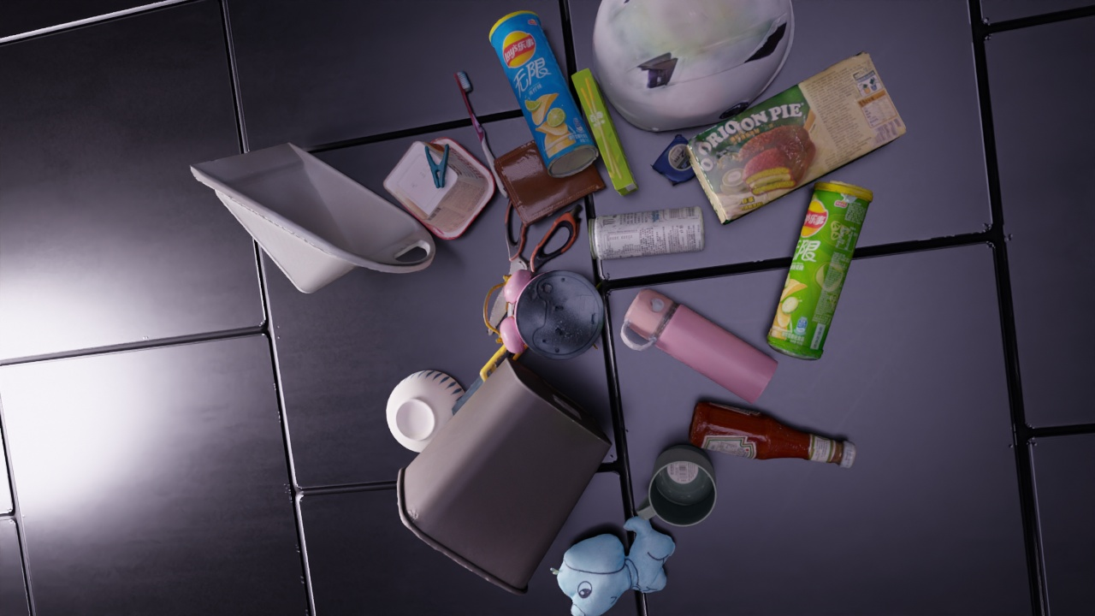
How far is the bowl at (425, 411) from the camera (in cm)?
109.9
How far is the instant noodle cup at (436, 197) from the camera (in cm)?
104.3
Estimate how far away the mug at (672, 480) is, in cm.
101.6
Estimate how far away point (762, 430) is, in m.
0.983
